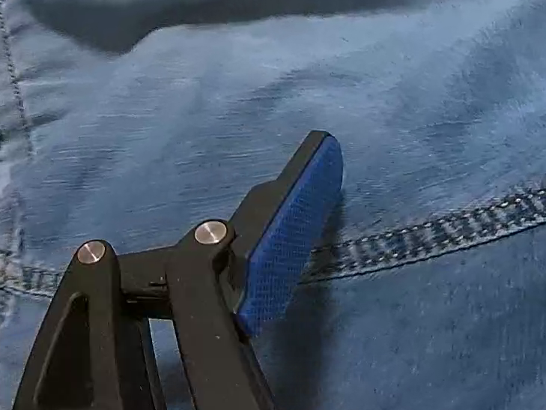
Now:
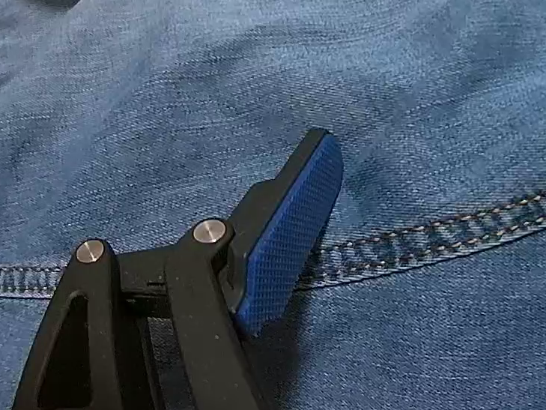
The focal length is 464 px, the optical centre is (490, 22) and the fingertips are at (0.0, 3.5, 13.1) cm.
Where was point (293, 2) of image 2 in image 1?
[324, 52]
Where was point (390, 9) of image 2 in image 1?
[406, 56]
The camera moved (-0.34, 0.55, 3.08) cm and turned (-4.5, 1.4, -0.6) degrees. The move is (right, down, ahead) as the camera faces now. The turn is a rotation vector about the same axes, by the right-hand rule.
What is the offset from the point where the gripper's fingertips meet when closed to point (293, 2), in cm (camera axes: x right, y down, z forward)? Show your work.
Match in image 1: (324, 52)
Lens distortion: too large to triangulate
Depth ~ 13.6 cm
Right of the camera ~ -6.2 cm
Down from the camera ~ -0.6 cm
From the fingertips = (right, down, depth) - fingertips = (-6.2, -0.6, 13.6) - (0.0, 3.5, 13.1) = (-6.2, -4.1, 0.5) cm
Would closing now pinch that exact spot? no
